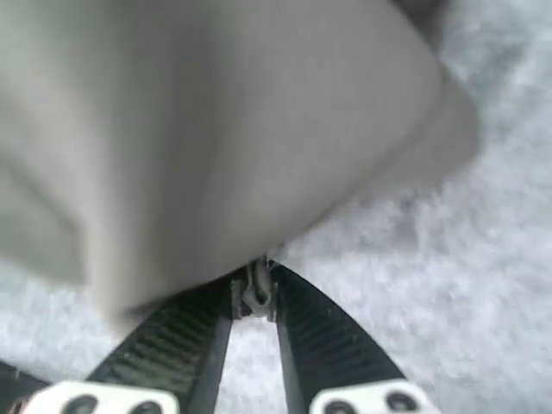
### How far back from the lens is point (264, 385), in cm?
20.6cm.

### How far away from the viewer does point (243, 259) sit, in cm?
12.6cm.

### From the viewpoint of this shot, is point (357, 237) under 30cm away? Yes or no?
Yes.

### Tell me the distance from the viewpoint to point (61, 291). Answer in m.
0.165m.

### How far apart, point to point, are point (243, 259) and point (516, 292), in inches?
3.8in.

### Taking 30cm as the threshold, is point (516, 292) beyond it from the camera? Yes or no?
No.

